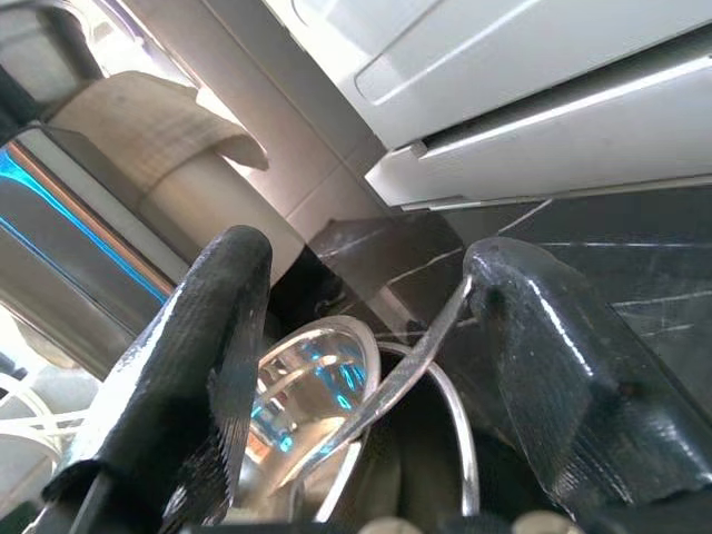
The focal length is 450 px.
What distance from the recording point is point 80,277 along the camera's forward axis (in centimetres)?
30.4

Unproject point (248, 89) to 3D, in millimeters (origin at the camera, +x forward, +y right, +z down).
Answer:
(543, -130, -208)

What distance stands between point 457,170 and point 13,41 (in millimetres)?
348

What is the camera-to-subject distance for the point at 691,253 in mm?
168

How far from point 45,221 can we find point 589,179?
0.345 metres

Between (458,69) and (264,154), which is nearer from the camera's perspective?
(458,69)

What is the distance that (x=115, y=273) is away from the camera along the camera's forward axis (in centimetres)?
30.5

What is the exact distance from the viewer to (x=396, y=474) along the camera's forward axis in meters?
0.149

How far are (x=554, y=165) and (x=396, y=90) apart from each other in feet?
0.496

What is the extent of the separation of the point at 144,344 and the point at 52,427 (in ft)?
1.629

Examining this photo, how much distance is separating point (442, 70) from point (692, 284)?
21.3 centimetres

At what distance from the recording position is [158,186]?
0.345 m

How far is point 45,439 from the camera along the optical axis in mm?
437

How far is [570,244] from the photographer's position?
0.231m

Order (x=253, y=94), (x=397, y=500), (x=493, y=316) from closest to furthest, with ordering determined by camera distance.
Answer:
(x=493, y=316), (x=397, y=500), (x=253, y=94)

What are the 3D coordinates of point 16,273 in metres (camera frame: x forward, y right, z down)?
(0.295, -0.225, 0.008)

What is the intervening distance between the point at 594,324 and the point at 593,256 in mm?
166

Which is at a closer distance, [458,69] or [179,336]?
[179,336]

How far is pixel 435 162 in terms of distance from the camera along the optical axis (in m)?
0.401

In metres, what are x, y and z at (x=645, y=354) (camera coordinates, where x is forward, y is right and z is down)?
(0.060, 0.039, 0.013)

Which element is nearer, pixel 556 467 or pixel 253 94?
pixel 556 467

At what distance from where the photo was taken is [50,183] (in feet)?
0.937

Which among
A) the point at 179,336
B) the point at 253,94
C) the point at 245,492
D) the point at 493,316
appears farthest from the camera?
the point at 253,94
